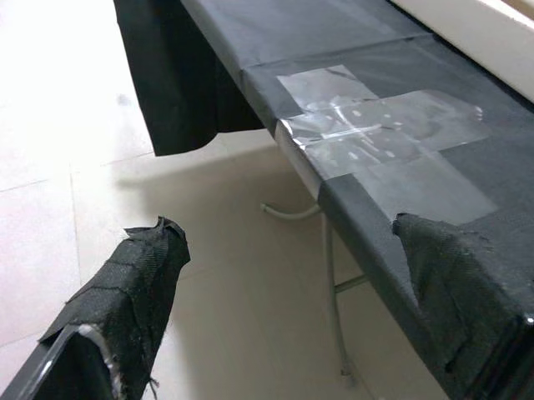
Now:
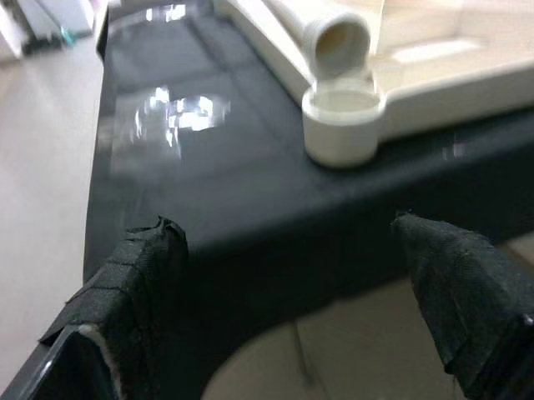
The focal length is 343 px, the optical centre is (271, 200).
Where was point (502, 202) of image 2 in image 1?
out of view
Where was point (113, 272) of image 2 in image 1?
on the gripper
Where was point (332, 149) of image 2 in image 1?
out of view
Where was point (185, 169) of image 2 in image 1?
out of view
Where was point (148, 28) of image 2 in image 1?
out of view
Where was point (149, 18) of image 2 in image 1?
out of view
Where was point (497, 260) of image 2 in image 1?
on the gripper
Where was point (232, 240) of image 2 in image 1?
out of view
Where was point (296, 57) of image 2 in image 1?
out of view
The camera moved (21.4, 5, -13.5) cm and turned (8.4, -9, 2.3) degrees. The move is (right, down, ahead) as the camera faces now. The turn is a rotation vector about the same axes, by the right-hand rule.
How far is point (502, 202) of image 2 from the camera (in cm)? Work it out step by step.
Same point in image 1: out of view, so can't triangulate
Depth by eye: about 23.6 cm
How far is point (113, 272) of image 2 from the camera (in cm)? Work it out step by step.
Same point in image 1: it moves with the camera, so can't triangulate
Depth by eye: about 7.1 cm
